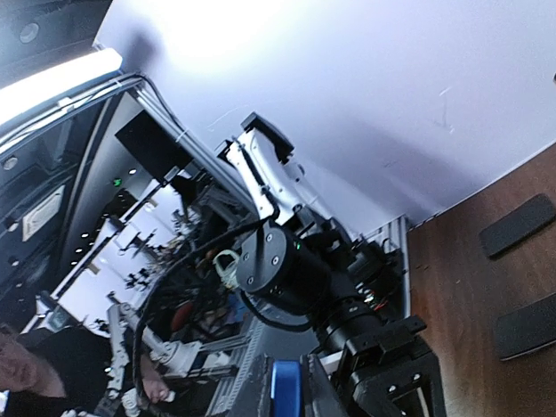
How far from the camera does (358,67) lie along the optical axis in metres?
0.54

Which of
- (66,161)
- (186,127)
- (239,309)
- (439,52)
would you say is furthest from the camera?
(66,161)

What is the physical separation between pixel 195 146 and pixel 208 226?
290.6 cm

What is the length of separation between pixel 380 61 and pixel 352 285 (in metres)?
0.46

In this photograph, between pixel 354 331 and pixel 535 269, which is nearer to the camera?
pixel 354 331

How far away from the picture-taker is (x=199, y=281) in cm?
373.2

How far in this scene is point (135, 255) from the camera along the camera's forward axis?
3349 millimetres

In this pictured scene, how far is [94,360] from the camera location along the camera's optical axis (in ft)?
2.57

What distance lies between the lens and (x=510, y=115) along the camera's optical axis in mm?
485

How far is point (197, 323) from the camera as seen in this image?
3071 millimetres

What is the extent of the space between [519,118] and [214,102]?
2.281ft

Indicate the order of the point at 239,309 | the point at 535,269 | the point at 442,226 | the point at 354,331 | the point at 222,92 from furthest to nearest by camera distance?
1. the point at 239,309
2. the point at 222,92
3. the point at 442,226
4. the point at 535,269
5. the point at 354,331

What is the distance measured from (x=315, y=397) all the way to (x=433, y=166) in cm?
66.3

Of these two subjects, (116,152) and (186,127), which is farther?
(116,152)

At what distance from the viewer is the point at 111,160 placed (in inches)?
151.84

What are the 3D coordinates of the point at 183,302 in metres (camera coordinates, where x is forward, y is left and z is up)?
(3.611, 1.204, -1.198)

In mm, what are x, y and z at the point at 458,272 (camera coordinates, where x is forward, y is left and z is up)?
(464, -320, -114)

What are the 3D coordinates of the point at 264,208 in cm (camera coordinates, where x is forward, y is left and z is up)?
(36.9, 1.6, 0.1)

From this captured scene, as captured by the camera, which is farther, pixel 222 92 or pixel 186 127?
pixel 186 127

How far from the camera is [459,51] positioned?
457mm

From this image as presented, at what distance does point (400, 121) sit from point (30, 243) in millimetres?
4717

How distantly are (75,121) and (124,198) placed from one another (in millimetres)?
1333

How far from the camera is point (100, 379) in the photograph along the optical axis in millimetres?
750
